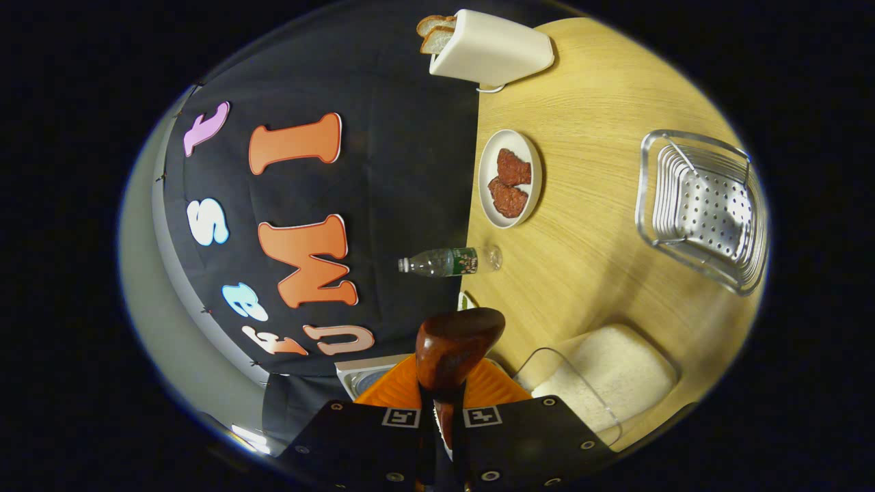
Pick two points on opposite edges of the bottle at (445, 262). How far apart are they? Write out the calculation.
Actual span: about 20.6 cm
Opposite edges: (398, 266), (501, 258)
Apparent span = sqrt((501 - 398)^2 + (266 - 258)^2) = 103 px
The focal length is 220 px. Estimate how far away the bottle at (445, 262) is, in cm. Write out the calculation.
Distance from the camera = focal length * actual span / apparent span = 220 * 20.6 / 103 = 44.0 cm
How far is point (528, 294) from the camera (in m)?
0.377
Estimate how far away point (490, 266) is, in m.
0.436
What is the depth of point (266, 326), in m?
0.652
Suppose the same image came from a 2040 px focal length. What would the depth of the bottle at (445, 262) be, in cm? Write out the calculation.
Distance from the camera = focal length * actual span / apparent span = 2040 * 20.6 / 103 = 408.0 cm
